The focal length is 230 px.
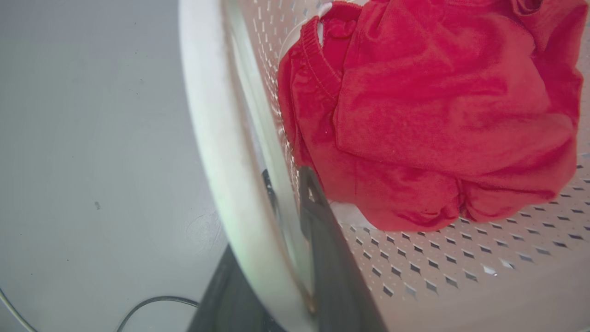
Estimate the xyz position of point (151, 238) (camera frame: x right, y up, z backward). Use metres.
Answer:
(-0.203, -0.114, -0.317)

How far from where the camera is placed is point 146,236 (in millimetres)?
318

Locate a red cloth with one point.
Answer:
[438,115]

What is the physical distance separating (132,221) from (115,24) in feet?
1.102

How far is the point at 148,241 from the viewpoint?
0.317 metres

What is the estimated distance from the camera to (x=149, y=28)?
1.231ft

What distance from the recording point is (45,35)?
0.375 m

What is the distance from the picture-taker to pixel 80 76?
0.377 metres

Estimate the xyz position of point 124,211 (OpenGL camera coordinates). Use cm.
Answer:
(-24.2, -7.7, -31.7)

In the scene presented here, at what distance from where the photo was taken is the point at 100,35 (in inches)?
14.83

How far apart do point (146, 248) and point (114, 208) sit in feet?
0.246

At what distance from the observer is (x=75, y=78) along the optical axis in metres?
0.378

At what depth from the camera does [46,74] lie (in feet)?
1.250

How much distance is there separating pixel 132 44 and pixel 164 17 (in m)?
0.073
